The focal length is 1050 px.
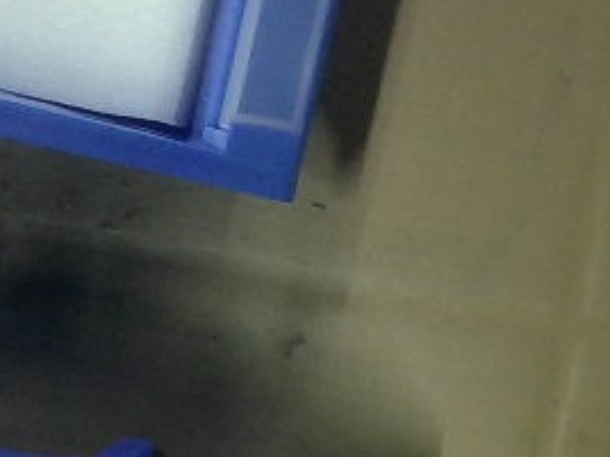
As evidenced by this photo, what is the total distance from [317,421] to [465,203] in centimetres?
11.5

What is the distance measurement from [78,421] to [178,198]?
0.356 feet

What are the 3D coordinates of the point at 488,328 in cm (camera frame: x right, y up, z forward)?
(7.9, -4.3, 44.8)

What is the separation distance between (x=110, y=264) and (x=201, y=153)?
104 mm

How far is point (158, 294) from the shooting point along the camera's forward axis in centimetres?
47.1

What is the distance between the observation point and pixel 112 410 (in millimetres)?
475

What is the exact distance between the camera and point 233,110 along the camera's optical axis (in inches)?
15.65

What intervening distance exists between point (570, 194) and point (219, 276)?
0.15 metres

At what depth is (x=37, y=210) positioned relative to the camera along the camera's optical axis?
1.568 feet

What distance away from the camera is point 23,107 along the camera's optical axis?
1.162ft

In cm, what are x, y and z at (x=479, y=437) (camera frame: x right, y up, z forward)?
(7.5, -9.1, 45.0)

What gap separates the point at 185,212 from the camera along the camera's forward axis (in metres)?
0.47

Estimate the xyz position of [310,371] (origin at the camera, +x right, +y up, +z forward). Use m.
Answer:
(0.002, -0.062, 0.461)

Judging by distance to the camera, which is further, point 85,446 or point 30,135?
point 85,446

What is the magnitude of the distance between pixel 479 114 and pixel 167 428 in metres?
0.19

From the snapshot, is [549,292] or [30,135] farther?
[549,292]

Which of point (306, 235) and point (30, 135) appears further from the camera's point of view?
point (306, 235)

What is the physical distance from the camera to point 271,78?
40.3 cm

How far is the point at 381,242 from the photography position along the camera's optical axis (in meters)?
0.46

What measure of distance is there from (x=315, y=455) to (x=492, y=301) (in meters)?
0.10

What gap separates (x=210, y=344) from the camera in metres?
0.47
